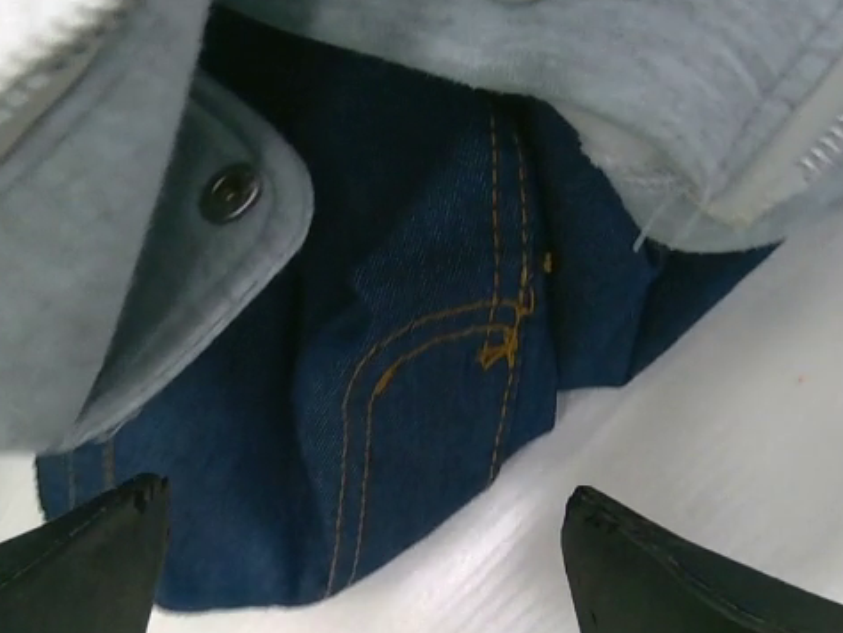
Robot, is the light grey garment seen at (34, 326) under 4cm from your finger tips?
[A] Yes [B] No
B

